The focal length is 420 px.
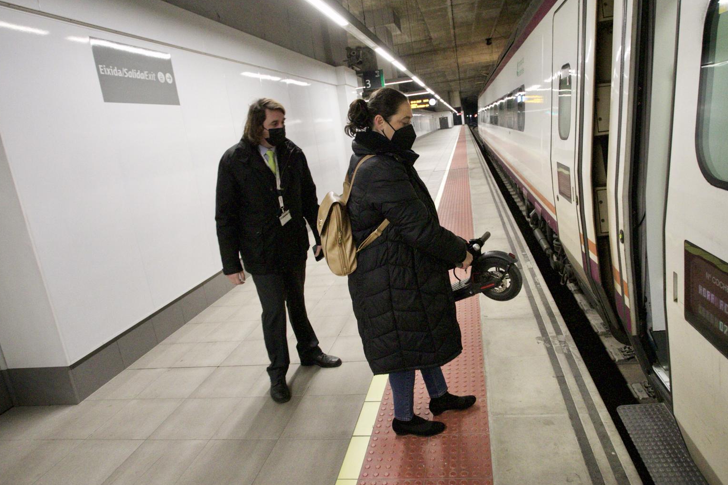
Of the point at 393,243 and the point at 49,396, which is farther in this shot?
the point at 49,396

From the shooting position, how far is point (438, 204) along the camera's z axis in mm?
8374

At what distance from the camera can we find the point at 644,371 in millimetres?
2062

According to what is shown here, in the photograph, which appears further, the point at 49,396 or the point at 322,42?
the point at 322,42

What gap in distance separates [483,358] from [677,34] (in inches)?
87.2

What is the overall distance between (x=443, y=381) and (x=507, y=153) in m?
7.87

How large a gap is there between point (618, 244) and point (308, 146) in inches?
256

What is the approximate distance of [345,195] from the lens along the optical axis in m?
1.87

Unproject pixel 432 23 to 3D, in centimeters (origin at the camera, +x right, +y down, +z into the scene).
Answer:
(262, -828, 1509)

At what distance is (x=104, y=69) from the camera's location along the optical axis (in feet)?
12.0

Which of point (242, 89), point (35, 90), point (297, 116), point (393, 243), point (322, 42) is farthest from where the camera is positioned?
point (322, 42)

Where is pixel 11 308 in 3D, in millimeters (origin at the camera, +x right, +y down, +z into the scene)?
(-2463, 449, 3265)

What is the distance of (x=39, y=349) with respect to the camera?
3308mm

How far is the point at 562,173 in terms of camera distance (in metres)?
3.36

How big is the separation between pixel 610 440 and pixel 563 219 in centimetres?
191

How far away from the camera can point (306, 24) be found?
8.43 metres

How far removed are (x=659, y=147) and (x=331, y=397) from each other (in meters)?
2.44

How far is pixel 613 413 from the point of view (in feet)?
8.96

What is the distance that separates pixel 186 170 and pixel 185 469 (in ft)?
9.88

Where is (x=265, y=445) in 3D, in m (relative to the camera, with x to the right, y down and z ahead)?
(-0.55, 1.17, 2.58)

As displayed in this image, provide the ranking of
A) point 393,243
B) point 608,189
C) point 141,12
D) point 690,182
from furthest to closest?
point 141,12
point 608,189
point 393,243
point 690,182

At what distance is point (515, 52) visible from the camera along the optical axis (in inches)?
247
